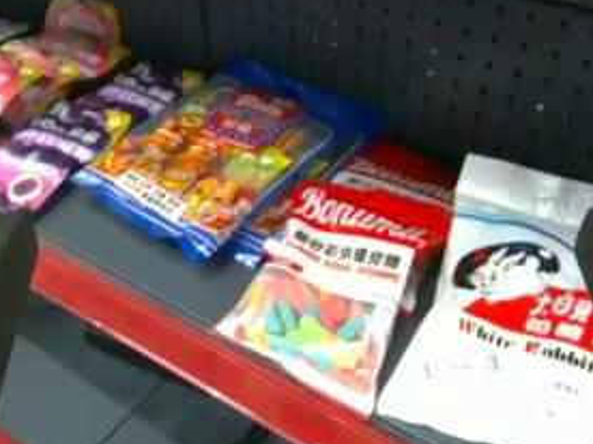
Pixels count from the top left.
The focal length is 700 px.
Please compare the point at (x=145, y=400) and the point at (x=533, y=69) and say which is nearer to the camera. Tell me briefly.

Should be the point at (x=533, y=69).

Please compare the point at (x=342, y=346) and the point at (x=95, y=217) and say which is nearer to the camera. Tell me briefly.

Should be the point at (x=342, y=346).

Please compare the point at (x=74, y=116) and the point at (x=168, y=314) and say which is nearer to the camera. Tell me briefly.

Should be the point at (x=168, y=314).

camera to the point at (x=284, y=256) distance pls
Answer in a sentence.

The camera is 54.1 cm from the point at (x=284, y=256).

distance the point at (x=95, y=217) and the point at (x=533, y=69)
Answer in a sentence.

It comes to 38.8 cm.

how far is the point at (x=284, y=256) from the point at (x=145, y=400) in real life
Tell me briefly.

About 50.5 cm apart.

